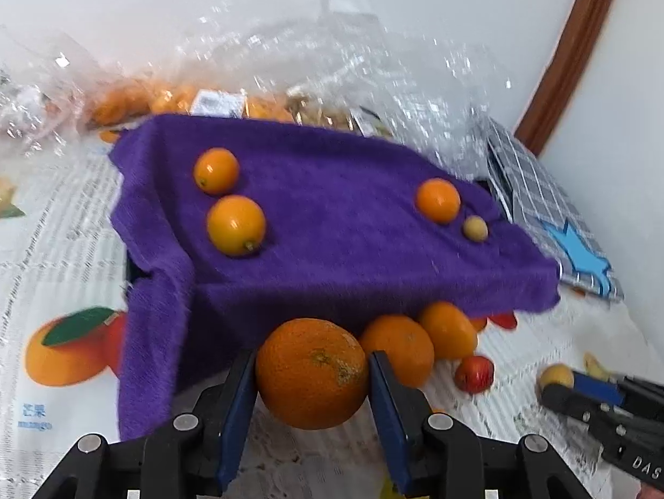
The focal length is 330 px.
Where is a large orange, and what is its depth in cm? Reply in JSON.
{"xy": [312, 366], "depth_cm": 10.5}
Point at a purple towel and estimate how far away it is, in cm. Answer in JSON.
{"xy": [348, 252], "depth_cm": 22.3}
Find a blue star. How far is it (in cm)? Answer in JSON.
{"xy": [584, 259], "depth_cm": 33.9}
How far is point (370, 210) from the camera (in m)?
0.271
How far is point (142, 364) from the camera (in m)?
0.104
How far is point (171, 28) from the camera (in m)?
0.302
